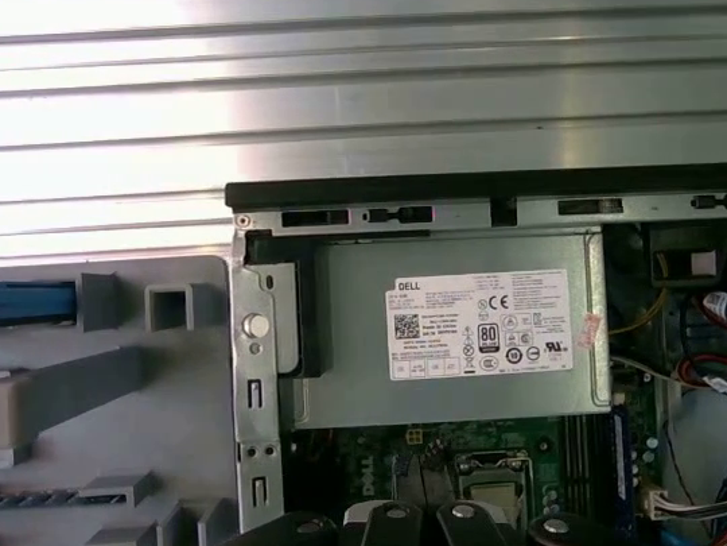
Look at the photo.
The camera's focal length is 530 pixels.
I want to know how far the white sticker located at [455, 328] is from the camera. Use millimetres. Close to 221 mm.
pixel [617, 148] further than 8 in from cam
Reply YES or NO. YES.
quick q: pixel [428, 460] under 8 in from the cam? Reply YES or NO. NO.
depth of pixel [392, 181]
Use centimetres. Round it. Roughly 21 cm from the viewpoint.
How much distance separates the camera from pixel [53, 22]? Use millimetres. About 389 mm from the camera.
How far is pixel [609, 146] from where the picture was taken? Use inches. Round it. Approximately 15 in.
